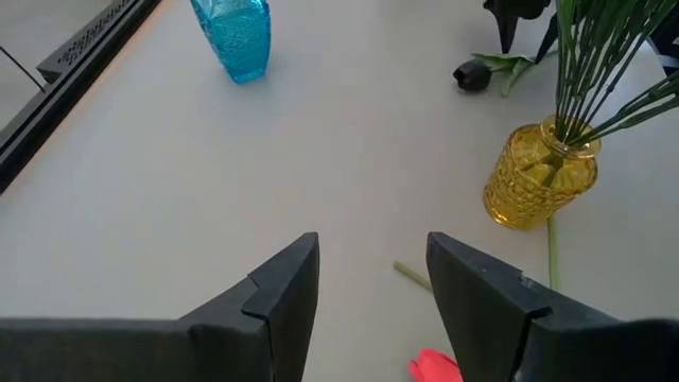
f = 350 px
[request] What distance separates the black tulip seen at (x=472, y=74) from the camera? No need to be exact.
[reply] about 42 cm
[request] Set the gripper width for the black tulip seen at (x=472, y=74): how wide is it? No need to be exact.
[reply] about 4 cm
